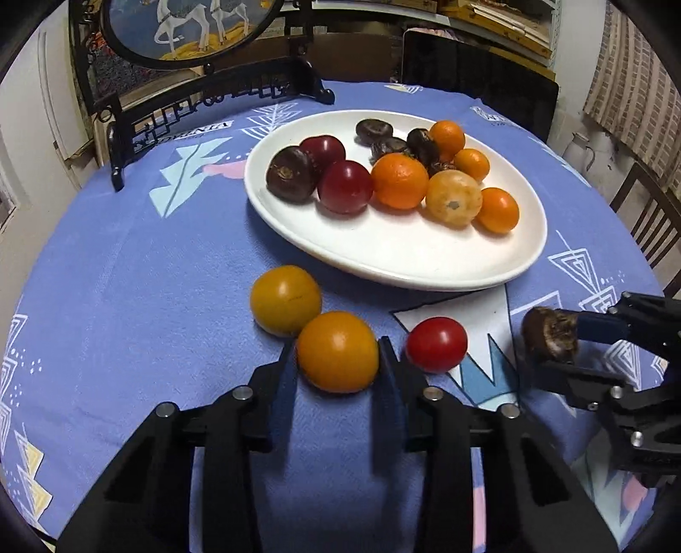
- Quick check: how far is the round counter at (127, 277) from the white plate at (404, 255)?
- My estimate is 8.4 inches.
- Give the depth of the orange fruit at (336, 350) relative to the camera.
- It's roughly 4.0 inches from the lens.
- What is the direct line distance between the point at (421, 430) and the point at (356, 241)?
- Close to 5.0 inches.
- Camera distance of the round counter at (127, 277)?
- It's roughly 6.3 inches from the lens.
- Any idea how far the orange fruit at (336, 350) is from the point at (277, 352)?
- Looks like 1.8 inches.
- In three-dimensional space, how far apart are the point at (350, 410) and the red tomato at (436, 345)?
- I'd say 2.0 inches.
- If you measured straight from the yellow-orange fruit at (285, 298) to the point at (217, 215) with a ruler, what would you get?
- Best guess: 5.1 inches.
